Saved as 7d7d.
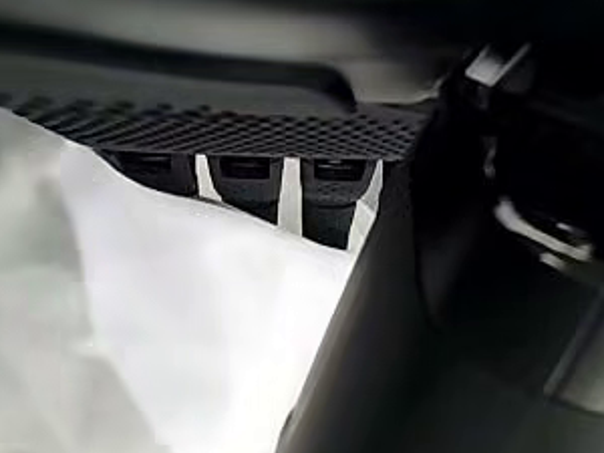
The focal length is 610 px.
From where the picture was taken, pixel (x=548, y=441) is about 5.6cm away.
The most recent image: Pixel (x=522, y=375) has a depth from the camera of 5.5cm.
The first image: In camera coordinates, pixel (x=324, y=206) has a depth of 15.6cm.
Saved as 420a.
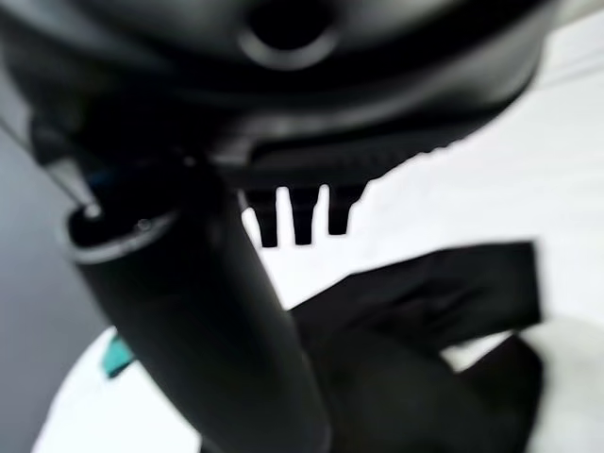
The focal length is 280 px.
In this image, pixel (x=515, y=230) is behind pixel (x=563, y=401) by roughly 11.6cm.
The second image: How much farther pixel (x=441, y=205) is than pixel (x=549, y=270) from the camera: 17.2cm.
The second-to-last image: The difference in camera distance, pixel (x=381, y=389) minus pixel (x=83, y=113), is -2.3cm.
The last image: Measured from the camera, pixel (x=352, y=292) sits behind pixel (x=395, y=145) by 29.8cm.
